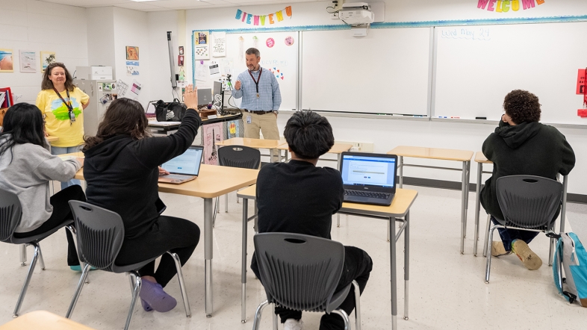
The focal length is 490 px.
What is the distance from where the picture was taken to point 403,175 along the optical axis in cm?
637

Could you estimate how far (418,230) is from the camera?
14.5 feet

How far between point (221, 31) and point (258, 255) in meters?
5.79

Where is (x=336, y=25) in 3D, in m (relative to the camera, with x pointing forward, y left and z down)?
(6.37, -0.56, -1.82)

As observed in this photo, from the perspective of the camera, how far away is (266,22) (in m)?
6.84

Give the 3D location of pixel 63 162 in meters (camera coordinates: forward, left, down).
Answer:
(2.81, 1.32, -0.02)

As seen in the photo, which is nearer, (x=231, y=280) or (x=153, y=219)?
(x=153, y=219)

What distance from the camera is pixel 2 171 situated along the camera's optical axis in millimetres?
2679

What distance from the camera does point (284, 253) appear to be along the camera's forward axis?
6.19ft

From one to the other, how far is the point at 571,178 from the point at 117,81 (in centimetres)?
617

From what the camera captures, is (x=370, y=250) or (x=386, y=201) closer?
(x=386, y=201)

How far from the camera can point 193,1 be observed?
6623 mm

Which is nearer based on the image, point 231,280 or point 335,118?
point 231,280

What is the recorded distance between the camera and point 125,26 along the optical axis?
7.32 meters

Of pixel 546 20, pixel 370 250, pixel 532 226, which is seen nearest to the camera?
pixel 532 226

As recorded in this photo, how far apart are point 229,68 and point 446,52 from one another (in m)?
3.09

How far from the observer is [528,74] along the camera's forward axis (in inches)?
214

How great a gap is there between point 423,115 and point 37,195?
4549mm

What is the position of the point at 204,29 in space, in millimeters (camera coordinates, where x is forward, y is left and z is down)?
(7326, 1337, -2031)

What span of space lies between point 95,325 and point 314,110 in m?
4.59

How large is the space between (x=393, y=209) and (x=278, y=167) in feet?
2.23

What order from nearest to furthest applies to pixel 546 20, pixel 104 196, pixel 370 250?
pixel 104 196
pixel 370 250
pixel 546 20

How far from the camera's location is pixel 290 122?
216 centimetres
